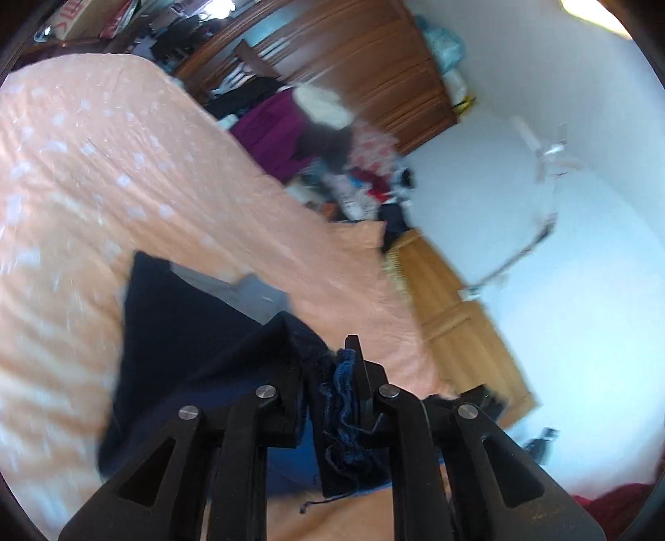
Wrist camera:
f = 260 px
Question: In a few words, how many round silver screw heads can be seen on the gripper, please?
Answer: Four screw heads

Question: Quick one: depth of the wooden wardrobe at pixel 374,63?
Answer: 1.57 metres

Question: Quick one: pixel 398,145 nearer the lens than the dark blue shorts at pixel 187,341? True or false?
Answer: false

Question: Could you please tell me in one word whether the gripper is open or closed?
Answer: Closed

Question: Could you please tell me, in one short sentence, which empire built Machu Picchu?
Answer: The Inca Empire built Machu Picchu.

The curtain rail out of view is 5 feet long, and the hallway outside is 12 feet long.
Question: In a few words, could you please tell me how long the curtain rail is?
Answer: 5 feet long

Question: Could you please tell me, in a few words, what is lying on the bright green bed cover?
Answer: The cover is peach, not green; dark blue cloth is on it.

